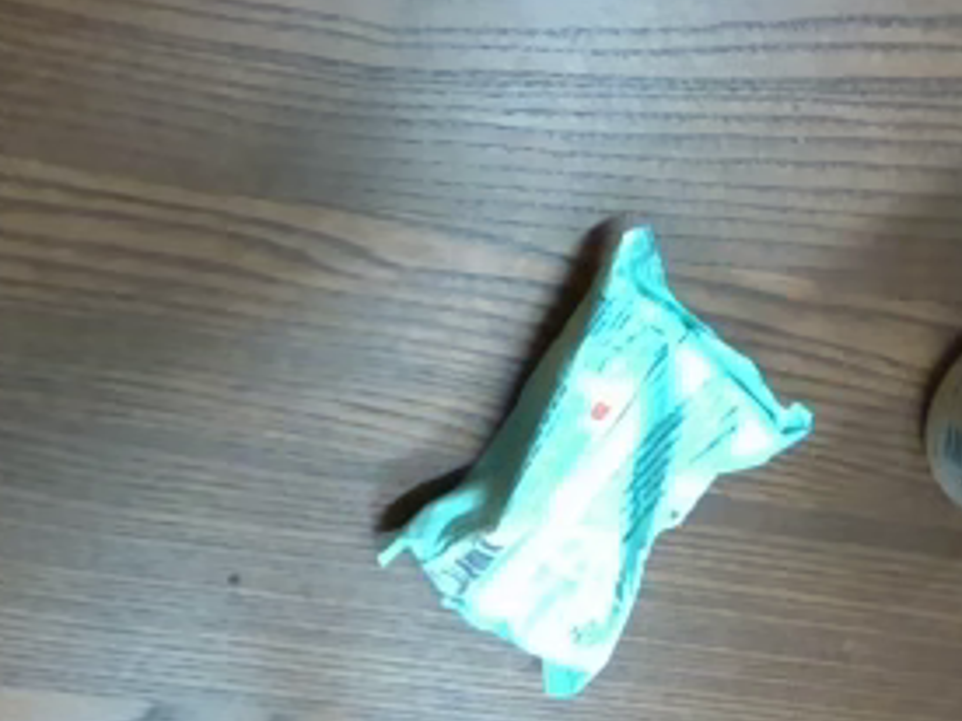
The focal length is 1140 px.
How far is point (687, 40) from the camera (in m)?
0.317
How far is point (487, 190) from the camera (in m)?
0.322
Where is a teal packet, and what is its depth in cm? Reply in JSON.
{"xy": [599, 456], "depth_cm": 32.0}
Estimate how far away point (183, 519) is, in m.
0.340
